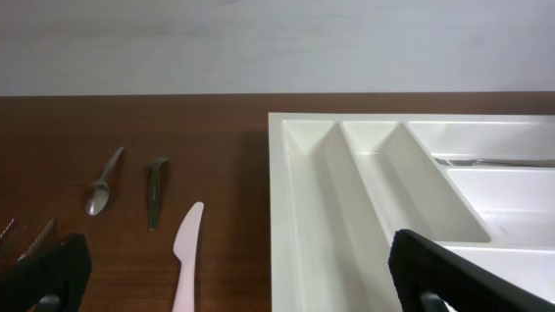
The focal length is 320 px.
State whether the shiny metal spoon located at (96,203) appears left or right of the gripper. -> Left
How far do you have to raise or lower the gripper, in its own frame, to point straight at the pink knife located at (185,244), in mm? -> 156 mm down
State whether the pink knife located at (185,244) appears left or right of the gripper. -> Left
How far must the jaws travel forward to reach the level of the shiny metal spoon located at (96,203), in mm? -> 211 mm
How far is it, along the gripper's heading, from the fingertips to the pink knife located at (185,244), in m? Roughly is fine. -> 0.16 m
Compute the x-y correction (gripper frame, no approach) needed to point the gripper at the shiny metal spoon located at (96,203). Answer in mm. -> 161 mm left, 150 mm down
